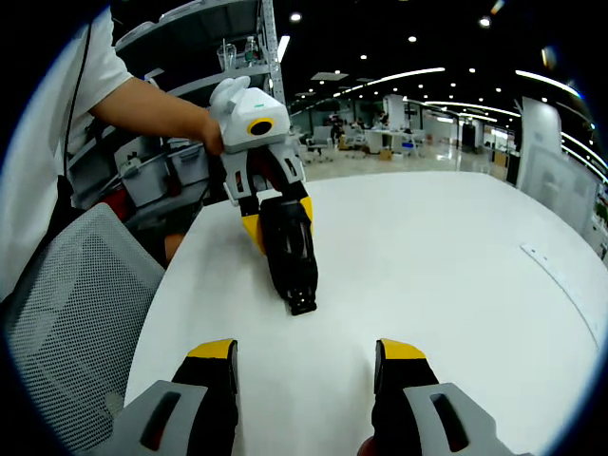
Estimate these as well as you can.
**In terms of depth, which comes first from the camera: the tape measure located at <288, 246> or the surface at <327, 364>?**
the surface at <327, 364>

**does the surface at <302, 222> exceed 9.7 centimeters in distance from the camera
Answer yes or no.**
yes

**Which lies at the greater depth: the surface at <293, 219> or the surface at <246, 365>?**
the surface at <293, 219>

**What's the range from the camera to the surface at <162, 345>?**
15.5 centimeters

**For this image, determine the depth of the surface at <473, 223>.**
29.1 centimeters

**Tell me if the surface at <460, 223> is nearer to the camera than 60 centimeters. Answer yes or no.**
yes

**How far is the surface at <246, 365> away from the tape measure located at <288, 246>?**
11.5 centimeters

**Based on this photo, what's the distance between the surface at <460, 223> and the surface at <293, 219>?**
31.9 centimeters

